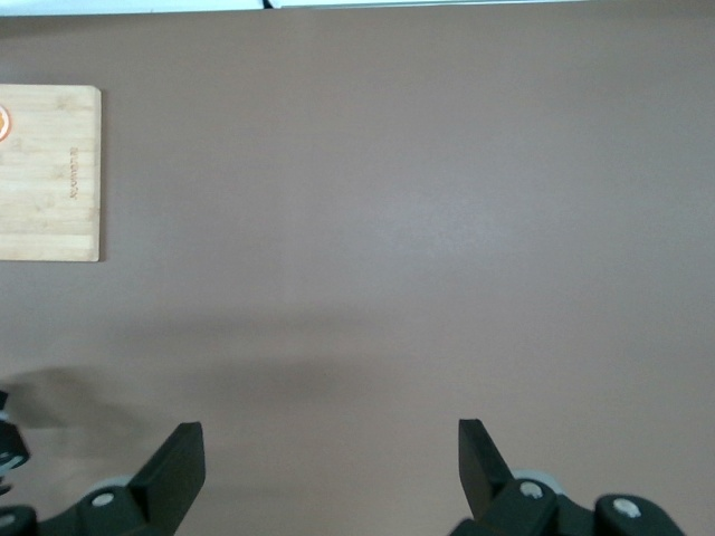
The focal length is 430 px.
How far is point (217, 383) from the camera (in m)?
0.601
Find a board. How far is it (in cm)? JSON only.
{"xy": [50, 123], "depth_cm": 58.3}
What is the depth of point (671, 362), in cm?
58.5
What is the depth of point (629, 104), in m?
0.581
